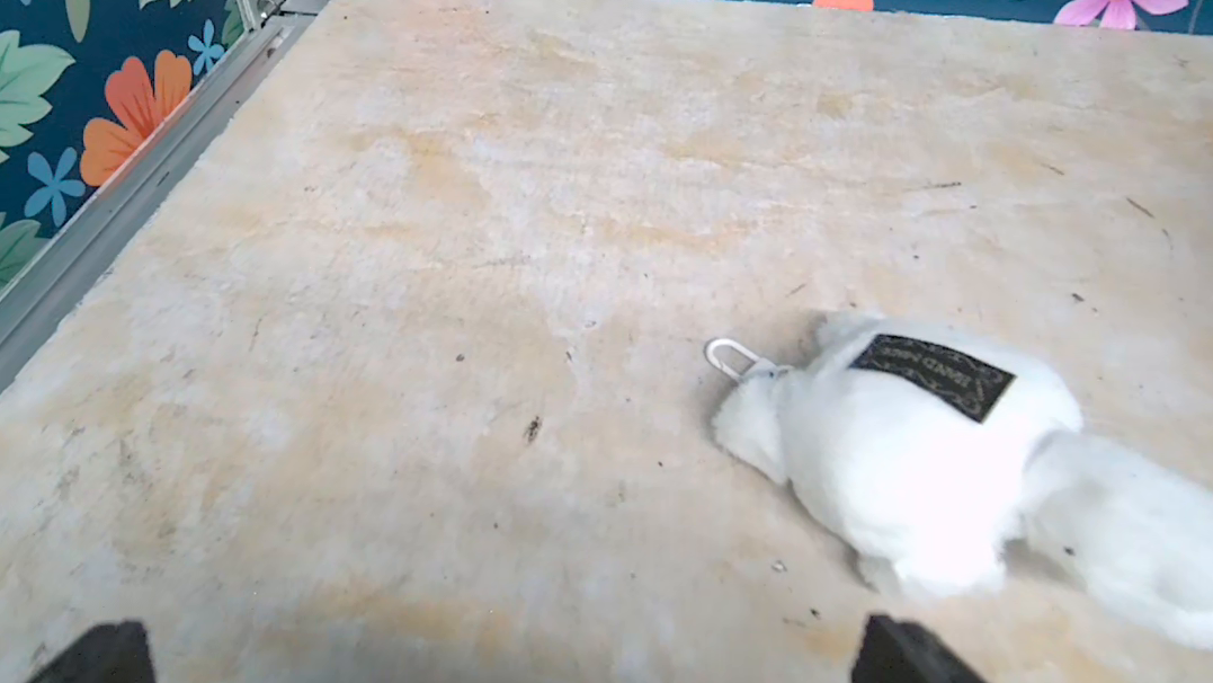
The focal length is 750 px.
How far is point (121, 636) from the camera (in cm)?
8.7
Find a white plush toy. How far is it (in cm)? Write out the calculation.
Position in the image: (969, 476)
Endpoints: (988, 589), (1029, 357)
Apparent span = sqrt((1029 - 988)**2 + (589 - 357)**2) = 236 px
True span ~ 5.0 cm
Depth = focal length * true span / apparent span = 750 * 5.0 / 236 = 15.9 cm
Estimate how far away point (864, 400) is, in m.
0.177
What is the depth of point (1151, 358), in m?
0.228
